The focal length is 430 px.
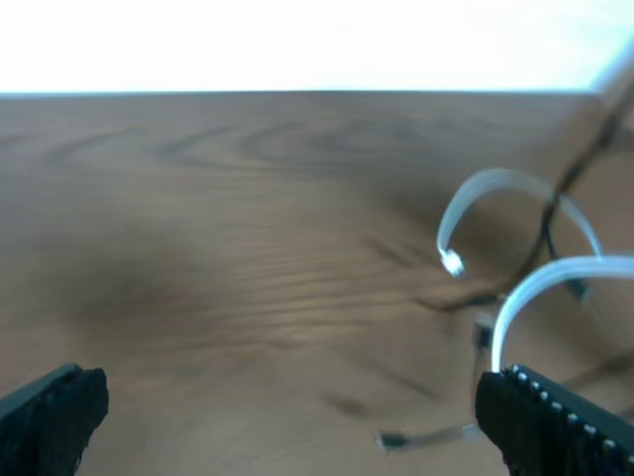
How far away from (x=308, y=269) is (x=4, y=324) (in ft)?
0.875

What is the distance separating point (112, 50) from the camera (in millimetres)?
451

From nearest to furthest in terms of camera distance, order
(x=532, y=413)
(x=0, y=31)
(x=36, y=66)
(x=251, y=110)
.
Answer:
(x=532, y=413), (x=0, y=31), (x=36, y=66), (x=251, y=110)

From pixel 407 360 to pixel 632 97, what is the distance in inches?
30.97

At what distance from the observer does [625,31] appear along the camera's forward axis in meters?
0.805

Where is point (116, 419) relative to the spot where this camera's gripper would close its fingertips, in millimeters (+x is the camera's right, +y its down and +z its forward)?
(-143, 101, 215)

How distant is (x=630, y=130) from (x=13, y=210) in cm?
103.7

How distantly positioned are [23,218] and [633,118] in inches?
40.56

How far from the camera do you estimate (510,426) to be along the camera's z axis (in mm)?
85

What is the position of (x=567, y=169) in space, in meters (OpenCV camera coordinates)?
(0.406, -0.111, 0.713)

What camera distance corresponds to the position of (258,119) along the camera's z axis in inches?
21.51

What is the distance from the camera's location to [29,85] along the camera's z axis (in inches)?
17.47

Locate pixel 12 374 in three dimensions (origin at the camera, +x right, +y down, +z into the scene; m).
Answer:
(-0.225, 0.101, 0.304)

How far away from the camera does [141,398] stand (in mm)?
324

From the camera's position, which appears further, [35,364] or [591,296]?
[591,296]

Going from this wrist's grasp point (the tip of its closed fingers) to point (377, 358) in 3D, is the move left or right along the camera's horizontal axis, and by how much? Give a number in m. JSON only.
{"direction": "right", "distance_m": 0.062}

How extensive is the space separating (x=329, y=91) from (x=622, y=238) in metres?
0.482

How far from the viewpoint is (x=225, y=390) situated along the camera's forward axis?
1.140ft

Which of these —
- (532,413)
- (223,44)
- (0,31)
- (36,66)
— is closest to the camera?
(532,413)

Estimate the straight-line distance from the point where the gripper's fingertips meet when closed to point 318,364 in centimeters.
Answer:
30.3

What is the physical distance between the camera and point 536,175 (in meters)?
0.675

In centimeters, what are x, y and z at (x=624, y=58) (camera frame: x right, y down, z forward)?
(59.5, -34.8, 85.5)

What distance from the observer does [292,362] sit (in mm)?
379

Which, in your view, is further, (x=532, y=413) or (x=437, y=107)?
(x=437, y=107)

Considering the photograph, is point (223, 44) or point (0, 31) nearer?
point (0, 31)

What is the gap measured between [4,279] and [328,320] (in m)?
0.282

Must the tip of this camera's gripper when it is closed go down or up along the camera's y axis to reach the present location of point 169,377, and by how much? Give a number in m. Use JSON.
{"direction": "down", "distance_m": 0.078}
